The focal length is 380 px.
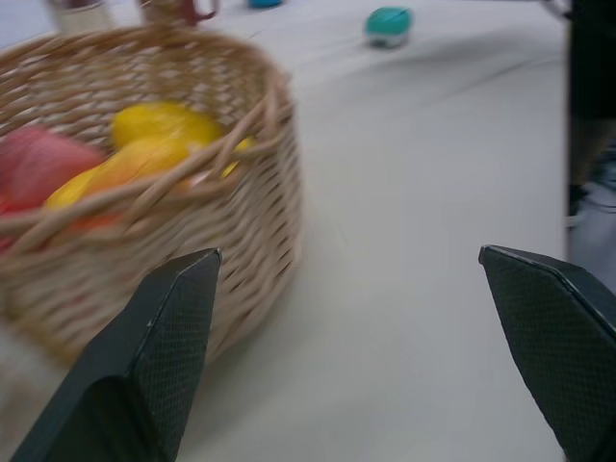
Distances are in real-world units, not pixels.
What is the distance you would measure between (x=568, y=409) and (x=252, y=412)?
4.92 inches

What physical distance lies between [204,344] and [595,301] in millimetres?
80

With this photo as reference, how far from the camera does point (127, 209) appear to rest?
108 mm

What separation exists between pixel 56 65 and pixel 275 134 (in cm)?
18.5

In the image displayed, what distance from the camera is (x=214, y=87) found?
0.859 feet

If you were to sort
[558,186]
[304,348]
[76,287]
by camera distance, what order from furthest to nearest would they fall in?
[558,186]
[304,348]
[76,287]

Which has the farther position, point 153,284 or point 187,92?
point 187,92

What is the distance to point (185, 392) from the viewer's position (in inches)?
2.94

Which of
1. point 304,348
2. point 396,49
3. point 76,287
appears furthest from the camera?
point 396,49

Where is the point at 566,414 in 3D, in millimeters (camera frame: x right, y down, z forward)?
(49, 34, 70)

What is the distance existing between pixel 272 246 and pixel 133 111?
6.29 inches

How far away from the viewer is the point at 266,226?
0.151 meters

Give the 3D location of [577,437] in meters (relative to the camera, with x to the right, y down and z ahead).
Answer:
(0.048, 0.037, 0.067)

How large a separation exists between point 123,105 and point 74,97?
3.0cm

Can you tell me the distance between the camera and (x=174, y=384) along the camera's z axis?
0.070 meters

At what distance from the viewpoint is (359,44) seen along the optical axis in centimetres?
47.9

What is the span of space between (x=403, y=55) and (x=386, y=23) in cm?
4.4

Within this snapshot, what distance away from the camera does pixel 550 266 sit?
3.05 inches

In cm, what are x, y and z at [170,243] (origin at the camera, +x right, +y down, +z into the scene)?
(-4.3, 0.4, 11.9)

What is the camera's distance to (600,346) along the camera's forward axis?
6.2cm

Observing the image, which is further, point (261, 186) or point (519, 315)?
point (261, 186)

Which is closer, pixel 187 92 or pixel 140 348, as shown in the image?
pixel 140 348

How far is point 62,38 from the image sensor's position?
0.234 metres
